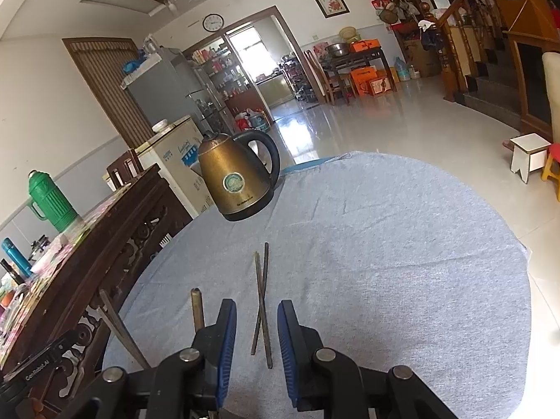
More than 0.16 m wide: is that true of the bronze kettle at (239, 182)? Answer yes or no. yes
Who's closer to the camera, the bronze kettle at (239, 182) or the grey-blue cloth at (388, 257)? the grey-blue cloth
